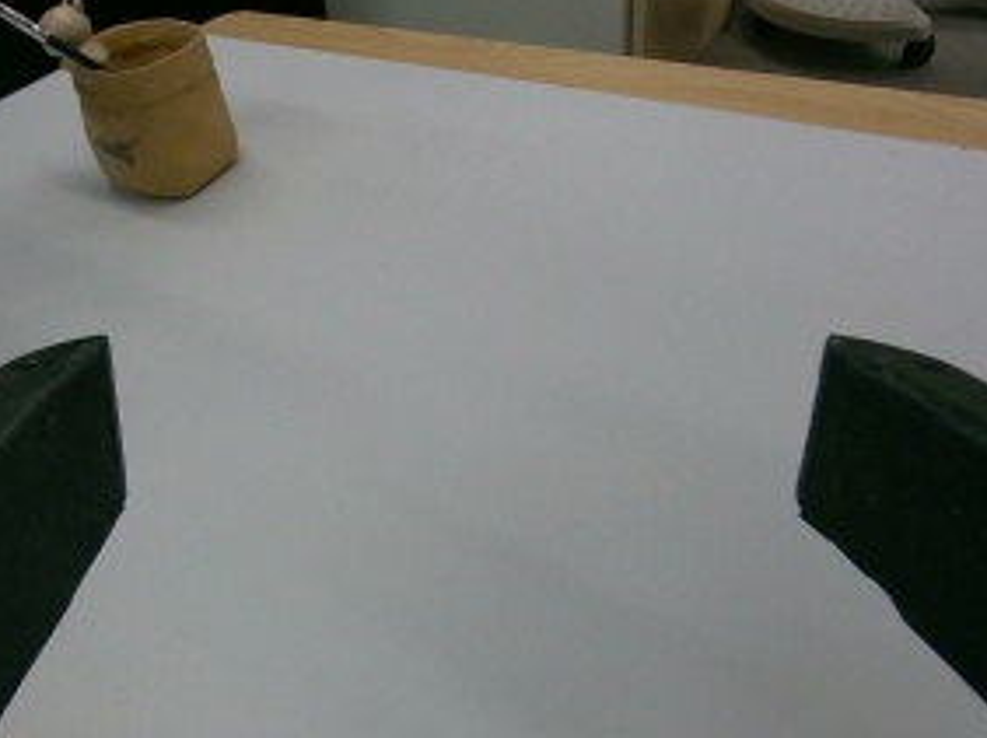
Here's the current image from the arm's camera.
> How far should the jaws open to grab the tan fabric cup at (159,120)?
Around 7.3cm.
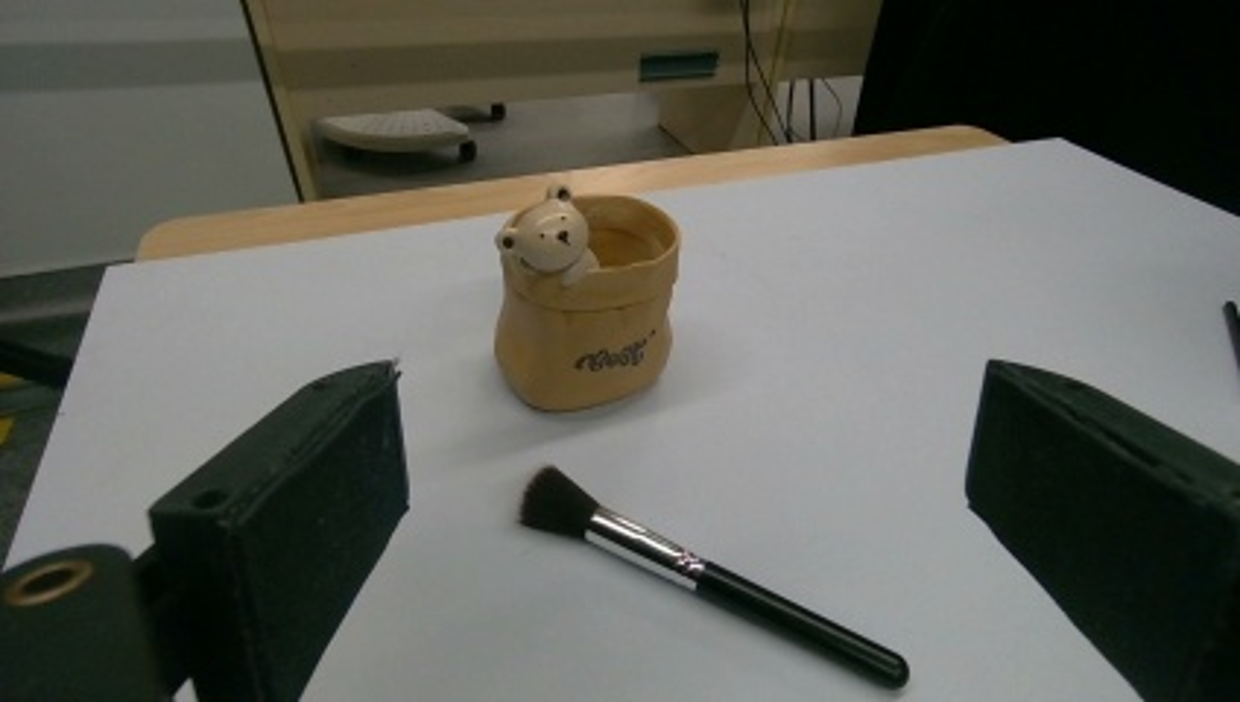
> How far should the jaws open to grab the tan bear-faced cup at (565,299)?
Around 7.1cm.
